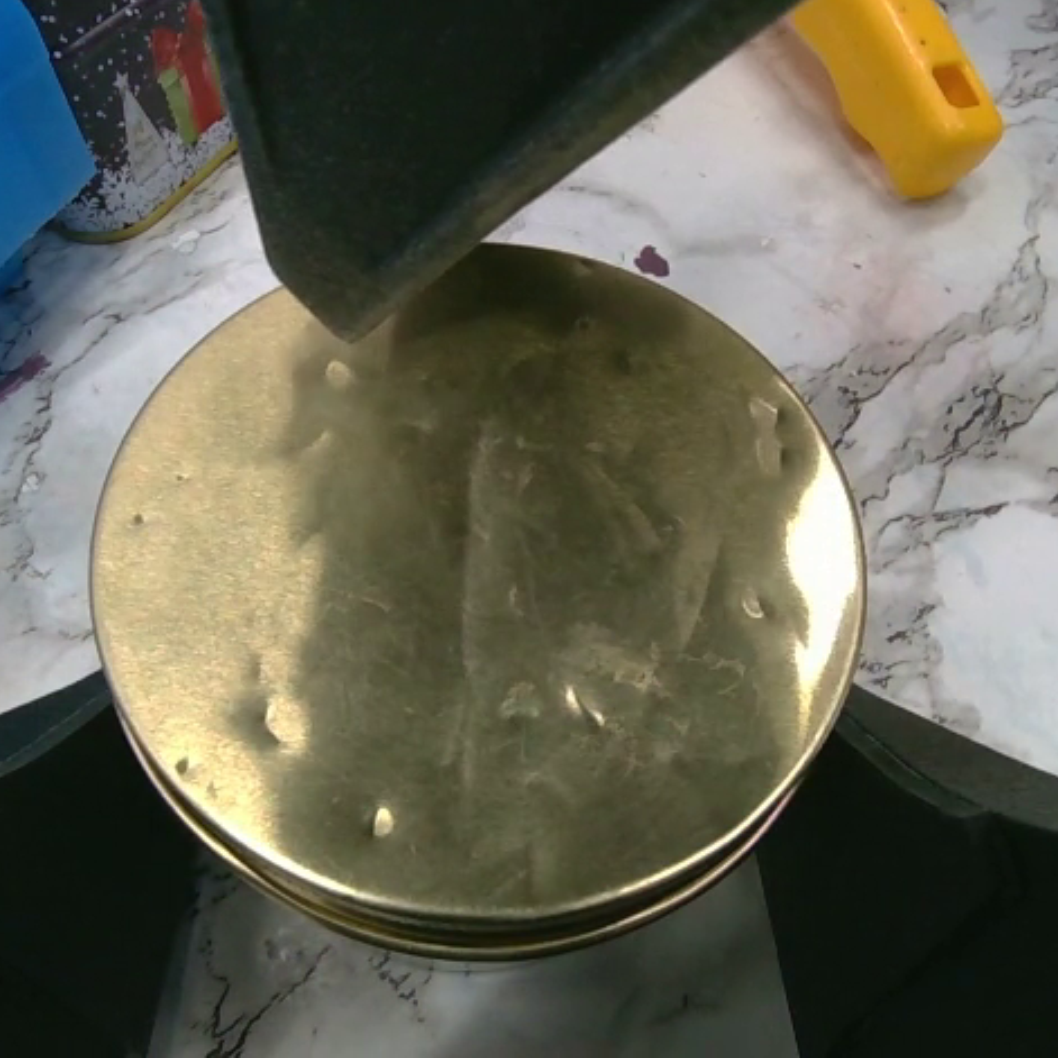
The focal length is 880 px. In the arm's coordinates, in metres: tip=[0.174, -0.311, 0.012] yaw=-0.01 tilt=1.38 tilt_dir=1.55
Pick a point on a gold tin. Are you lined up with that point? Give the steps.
Gold tin: pixel (479, 591)
Where the gripper would land if it went straight down: (475, 641)
Error right in the picture ~ 0.000 m
Error up in the picture ~ -0.018 m, after correcting for the viewing angle (in raw pixels, the point is above the landing spot)
Picture right, in the arm's axes = (cos(yaw), sin(yaw)) = (cos(-0.01), sin(-0.01)) = (1.000, -0.010)
Picture up, in the arm's axes = (-sin(yaw), cos(yaw)) = (0.010, 1.000)
Move = error right * picture right + error up * picture up = 0.000 * (1.000, -0.010) + (-0.018) * (0.010, 1.000) = (0.000, -0.018) m
Target = tip + move = (0.174, -0.311) + (0.000, -0.018) = (0.174, -0.329) m
Length of the move = sqrt(0.000**2 + (-0.018)**2) = 0.018 m
Lined up (within 0.02 m)? 0.018 < 0.02, so yes
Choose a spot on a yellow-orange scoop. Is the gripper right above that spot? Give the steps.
Yellow-orange scoop: pixel (915, 97)
Where the gripper would land if it went straight down: (475, 641)
Error right in the picture ~ 0.100 m
Error up in the picture ~ 0.129 m
Picture right, in the arm's axes = (cos(yaw), sin(yaw)) = (cos(-0.01), sin(-0.01)) = (1.000, -0.010)
Picture up, in the arm's axes = (-sin(yaw), cos(yaw)) = (0.010, 1.000)
Move = error right * picture right + error up * picture up = 0.100 * (1.000, -0.010) + 0.129 * (0.010, 1.000) = (0.101, 0.128) m
Target = tip + move = (0.174, -0.311) + (0.101, 0.128) = (0.275, -0.183) m
Length of the move = sqrt(0.101**2 + 0.128**2) = 0.163 m
Lined up (within 0.02 m)? 0.163 >= 0.02, so no
